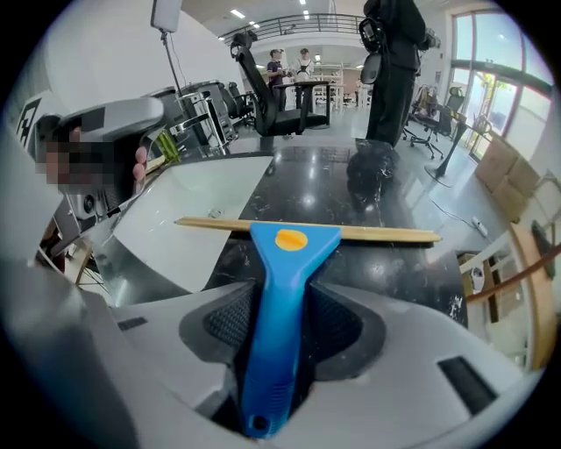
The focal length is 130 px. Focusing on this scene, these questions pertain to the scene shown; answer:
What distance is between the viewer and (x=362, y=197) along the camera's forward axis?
0.169 metres

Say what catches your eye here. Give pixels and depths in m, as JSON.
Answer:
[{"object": "handle", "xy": [279, 288], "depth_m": 0.099}]

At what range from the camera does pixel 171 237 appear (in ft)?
0.558

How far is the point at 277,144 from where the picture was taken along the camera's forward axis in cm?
31.9

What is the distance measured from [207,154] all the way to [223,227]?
0.335 m

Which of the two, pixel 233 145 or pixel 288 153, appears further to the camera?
pixel 233 145

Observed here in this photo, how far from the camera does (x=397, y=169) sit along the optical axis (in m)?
0.200

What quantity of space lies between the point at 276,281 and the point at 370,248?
10.4 cm

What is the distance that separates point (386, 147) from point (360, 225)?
0.908 feet

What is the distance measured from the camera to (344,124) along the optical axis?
2223 mm

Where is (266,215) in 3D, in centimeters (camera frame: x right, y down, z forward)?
(-2.1, -0.8, 17.1)

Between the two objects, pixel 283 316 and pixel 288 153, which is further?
pixel 288 153

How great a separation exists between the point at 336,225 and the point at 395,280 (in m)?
0.086

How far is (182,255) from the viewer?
0.147 metres

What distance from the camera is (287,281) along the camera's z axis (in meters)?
0.101

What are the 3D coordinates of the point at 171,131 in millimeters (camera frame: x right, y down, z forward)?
(-260, -212, 220)

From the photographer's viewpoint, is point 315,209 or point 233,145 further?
point 233,145

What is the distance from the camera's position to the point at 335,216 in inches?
6.15
